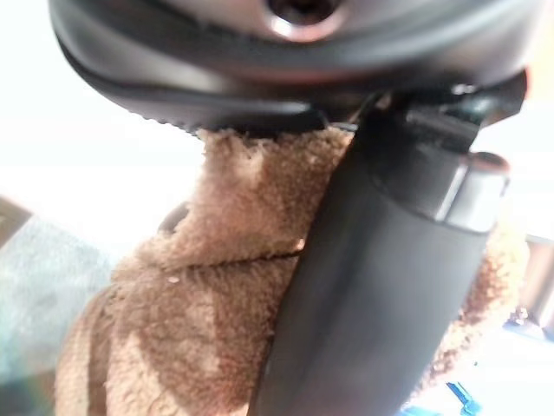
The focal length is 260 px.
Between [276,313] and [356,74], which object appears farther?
[276,313]

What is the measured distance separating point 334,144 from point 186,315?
6.2cm

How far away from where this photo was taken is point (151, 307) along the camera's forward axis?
0.076 m

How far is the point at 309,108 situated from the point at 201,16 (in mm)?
28

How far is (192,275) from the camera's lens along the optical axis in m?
0.076

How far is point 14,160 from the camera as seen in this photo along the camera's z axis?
0.581ft

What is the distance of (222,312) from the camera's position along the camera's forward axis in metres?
0.073

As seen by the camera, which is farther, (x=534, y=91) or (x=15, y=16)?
(x=15, y=16)

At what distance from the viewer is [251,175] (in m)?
0.072

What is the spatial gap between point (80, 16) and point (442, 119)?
71 mm

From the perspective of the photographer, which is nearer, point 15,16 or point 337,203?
point 337,203

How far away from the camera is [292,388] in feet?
0.216

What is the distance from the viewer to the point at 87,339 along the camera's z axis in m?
0.082

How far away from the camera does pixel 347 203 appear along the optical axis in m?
0.060

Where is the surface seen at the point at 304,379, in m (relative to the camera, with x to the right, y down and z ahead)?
(0.007, 0.043, 0.064)

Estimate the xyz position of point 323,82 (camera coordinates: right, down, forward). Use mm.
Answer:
(10, -26, 54)

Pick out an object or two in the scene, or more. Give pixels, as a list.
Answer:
- brown fluffy cloth [200, 329]

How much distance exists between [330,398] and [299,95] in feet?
0.236
